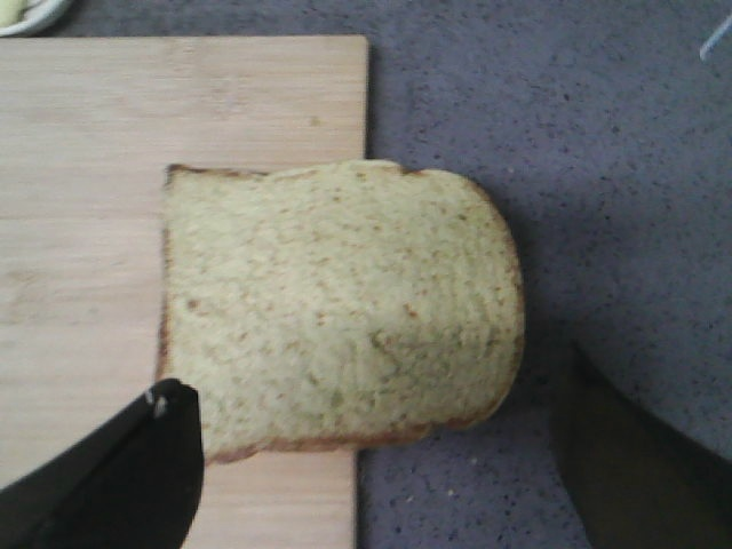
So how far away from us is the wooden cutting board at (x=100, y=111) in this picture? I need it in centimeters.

25.6 centimeters.

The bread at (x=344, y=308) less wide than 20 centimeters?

Yep.

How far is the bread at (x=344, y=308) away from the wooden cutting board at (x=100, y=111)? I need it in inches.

5.7 inches.

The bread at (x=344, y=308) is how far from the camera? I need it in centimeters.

22.4 centimeters.

